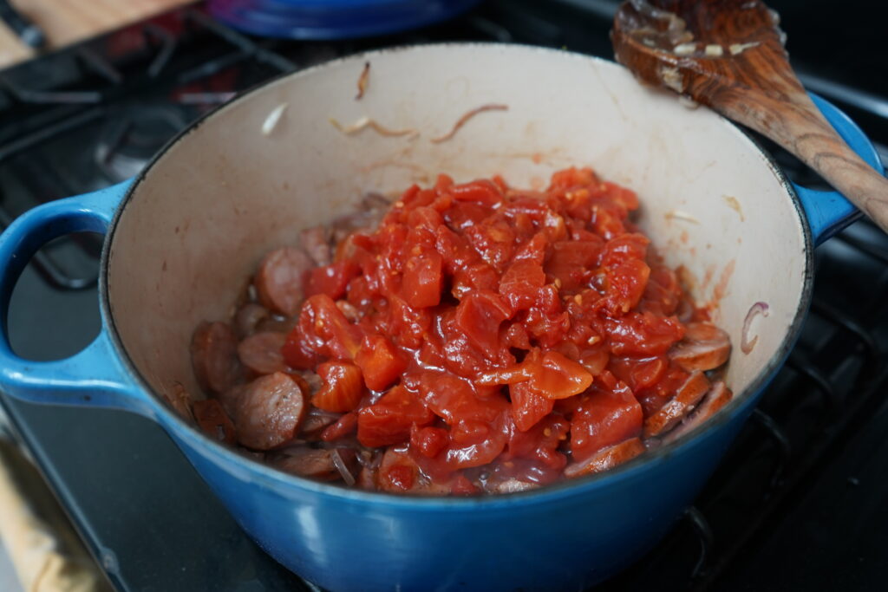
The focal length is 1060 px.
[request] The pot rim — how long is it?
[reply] 8.3 in end to end.
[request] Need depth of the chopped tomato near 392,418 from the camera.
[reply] The camera is 16.5 in from the chopped tomato near 392,418.
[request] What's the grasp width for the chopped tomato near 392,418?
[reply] I'd say 0.8 in.
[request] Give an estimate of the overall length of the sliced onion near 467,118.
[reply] Roughly 1.7 in.
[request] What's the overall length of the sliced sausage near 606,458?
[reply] It comes to about 1.3 in.
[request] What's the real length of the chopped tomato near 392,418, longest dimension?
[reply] 1.1 in or so.
